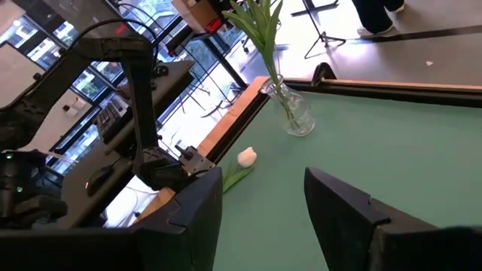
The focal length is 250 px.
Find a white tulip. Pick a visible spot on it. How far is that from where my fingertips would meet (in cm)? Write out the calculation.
Where the fingertips would meet: pixel (269, 177), depth ≈ 10.9 cm
White tulip: pixel (246, 156), depth ≈ 54.2 cm
Forward = object depth − fingertip depth = 54.2 − 10.9 = 43.3 cm
Right of the fingertips ≈ -0.9 cm
Down from the fingertips ≈ 2.8 cm
Total distance = √(forward² + right² + down²) = √(43.3² + (-0.9)² + 2.8²) = 43.4 cm
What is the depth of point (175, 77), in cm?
92.2
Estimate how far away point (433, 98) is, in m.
0.382
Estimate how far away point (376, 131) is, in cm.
41.8
